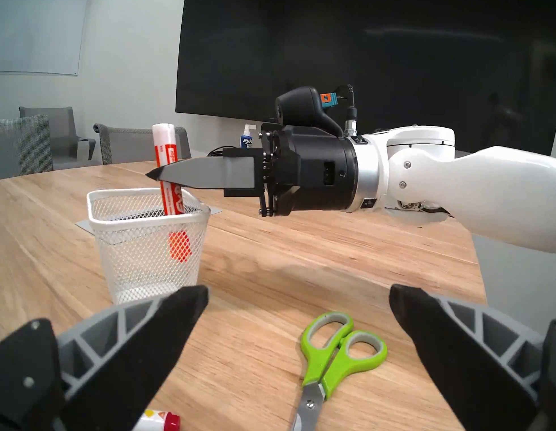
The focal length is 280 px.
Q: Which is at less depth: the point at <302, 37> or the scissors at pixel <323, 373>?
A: The scissors at pixel <323, 373>, I think.
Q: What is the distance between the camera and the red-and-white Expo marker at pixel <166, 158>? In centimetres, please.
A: Roughly 23.3 centimetres from the viewpoint.
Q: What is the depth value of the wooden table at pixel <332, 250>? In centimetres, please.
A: 46.6 centimetres.
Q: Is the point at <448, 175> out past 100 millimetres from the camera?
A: Yes.
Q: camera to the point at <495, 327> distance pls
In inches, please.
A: Roughly 2.6 inches from the viewpoint.
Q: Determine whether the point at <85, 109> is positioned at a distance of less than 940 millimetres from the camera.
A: No.
